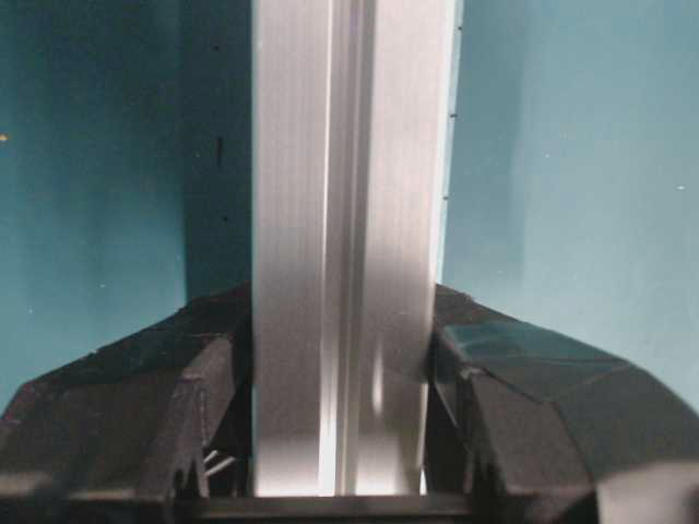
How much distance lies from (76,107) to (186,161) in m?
0.028

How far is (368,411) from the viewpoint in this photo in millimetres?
118

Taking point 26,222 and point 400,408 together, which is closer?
point 400,408

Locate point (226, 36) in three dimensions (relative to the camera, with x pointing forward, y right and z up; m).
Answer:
(0.161, -0.025, 0.051)

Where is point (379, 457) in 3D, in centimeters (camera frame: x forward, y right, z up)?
(12.1, 0.7, -3.5)

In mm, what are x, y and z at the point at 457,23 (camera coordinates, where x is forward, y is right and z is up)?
(162, 28, 55)

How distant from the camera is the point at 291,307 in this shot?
116mm

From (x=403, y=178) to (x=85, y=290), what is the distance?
0.330 ft

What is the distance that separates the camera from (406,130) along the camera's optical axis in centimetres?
10.9

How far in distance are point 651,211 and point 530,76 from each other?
46 mm

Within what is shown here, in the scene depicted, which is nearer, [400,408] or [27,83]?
[400,408]

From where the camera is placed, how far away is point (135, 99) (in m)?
0.164

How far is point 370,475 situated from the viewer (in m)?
0.122

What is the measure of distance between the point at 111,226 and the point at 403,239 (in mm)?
89

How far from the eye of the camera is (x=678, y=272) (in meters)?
0.176

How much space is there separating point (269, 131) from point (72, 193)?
0.079 m

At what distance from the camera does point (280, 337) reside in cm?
11.7

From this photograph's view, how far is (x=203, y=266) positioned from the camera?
0.174 metres

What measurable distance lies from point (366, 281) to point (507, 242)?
2.86 inches

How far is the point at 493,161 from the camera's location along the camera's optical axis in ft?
0.556

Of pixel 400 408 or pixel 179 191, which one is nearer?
pixel 400 408
